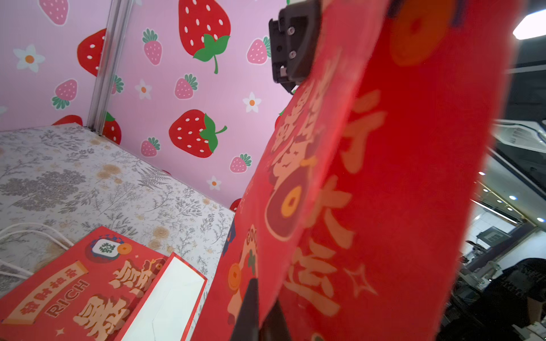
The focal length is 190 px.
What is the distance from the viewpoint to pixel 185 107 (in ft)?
2.216

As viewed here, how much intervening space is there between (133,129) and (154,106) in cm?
12.9

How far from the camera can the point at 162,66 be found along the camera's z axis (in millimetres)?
634

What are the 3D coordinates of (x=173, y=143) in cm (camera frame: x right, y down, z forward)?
(-35.5, -11.8, 73.1)

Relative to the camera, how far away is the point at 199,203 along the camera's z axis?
66.8cm

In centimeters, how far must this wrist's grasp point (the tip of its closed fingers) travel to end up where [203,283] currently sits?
42.7

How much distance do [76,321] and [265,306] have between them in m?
0.404

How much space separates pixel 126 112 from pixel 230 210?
511 millimetres

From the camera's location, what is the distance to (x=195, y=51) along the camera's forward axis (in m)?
0.608

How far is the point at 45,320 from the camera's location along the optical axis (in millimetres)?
278

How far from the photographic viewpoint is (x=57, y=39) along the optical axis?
48.6 centimetres

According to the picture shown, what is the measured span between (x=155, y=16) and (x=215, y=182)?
533mm

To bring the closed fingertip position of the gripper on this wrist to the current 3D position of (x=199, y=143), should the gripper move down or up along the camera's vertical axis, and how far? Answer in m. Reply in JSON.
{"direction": "up", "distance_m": 0.168}

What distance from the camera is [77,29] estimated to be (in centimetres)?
51.7

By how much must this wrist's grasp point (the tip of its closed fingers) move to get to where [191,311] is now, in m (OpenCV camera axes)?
(-0.154, 0.208, 0.297)

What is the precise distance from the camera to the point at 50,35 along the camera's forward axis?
0.469 meters

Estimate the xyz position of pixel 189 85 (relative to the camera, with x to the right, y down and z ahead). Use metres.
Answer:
(-0.262, -0.291, 0.647)

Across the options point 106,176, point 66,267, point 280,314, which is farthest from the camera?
point 106,176

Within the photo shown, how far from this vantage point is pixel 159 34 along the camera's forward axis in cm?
60.1

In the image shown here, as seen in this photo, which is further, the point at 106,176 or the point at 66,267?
the point at 106,176

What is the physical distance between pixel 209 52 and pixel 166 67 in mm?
156

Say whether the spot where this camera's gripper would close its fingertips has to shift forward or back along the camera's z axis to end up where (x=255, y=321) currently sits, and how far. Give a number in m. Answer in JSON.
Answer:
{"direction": "back", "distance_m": 0.031}

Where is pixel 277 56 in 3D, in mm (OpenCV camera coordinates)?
(13, -134, 227)

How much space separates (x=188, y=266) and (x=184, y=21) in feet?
2.172

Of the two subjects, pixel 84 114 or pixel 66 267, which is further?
pixel 84 114

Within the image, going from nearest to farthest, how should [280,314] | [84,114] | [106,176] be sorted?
1. [280,314]
2. [106,176]
3. [84,114]
